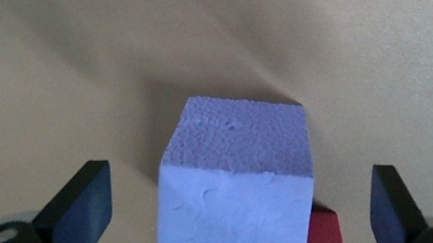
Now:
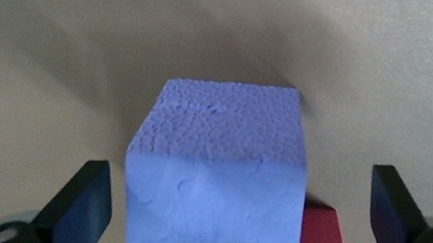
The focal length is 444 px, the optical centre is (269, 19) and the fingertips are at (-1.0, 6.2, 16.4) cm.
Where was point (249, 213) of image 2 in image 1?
[264, 218]
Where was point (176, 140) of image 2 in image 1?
[201, 155]
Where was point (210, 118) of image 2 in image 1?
[229, 133]
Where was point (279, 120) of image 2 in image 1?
[288, 136]
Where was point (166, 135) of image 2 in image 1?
[192, 149]
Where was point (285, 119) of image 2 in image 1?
[293, 135]
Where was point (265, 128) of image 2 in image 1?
[277, 143]
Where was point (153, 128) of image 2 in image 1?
[181, 143]
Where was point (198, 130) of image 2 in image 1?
[219, 145]
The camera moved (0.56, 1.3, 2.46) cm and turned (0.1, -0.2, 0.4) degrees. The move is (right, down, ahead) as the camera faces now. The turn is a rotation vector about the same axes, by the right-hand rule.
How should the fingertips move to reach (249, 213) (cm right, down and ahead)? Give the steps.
Match in image 1: (264, 218)
Lens distortion: small
With the camera's turn undone = (264, 218) rotated by (-0.1, 0.2, -0.4) degrees = (267, 219)
Disparity in x = 267 − 249 = 18 px
Pixels from centre = 267 − 269 = -2 px
Depth = (focal length × move right − pixels from centre × move ahead) ÷ disparity = (444 × 0.56 − (-2) × 2.46) ÷ 18 = (248.64 − (-4.92)) ÷ 18 = 253.56 ÷ 18 = 14.1 cm
Right of the camera = (x − centre x) × depth ÷ focal length = (249 − 269) × 14.1 ÷ 444 = -0.6 cm
Down from the camera = (y − centre y) × depth ÷ focal length = (213 − 19) × 14.1 ÷ 444 = 6.2 cm
Offset = (right, down, depth) − fingertips = (-0.6, 6.2, 14.1) − (-1.0, 6.2, 16.4) = (0.4, 0.0, -2.3) cm
Between the fingers? yes
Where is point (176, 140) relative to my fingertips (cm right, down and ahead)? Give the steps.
Match in image 1: (201, 155)
Lens distortion: small
With the camera's turn undone = (201, 155) rotated by (-0.1, 0.2, -0.4) degrees = (204, 156)
Disparity in x = 204 − 176 = 28 px
Pixels from centre = 204 − 269 = -65 px
Depth = (focal length × move right − pixels from centre × move ahead) ÷ disparity = (444 × 0.56 − (-65) × 2.46) ÷ 28 = (248.64 − (-159.9)) ÷ 28 = 408.54 ÷ 28 = 14.6 cm
Right of the camera = (x − centre x) × depth ÷ focal length = (176 − 269) × 14.6 ÷ 444 = -3.1 cm
Down from the camera = (y − centre y) × depth ÷ focal length = (140 − 19) × 14.6 ÷ 444 = 4.0 cm
Offset = (right, down, depth) − fingertips = (-3.1, 4.0, 14.6) − (-1.0, 6.2, 16.4) = (-2.1, -2.2, -1.8) cm
Between the fingers? no
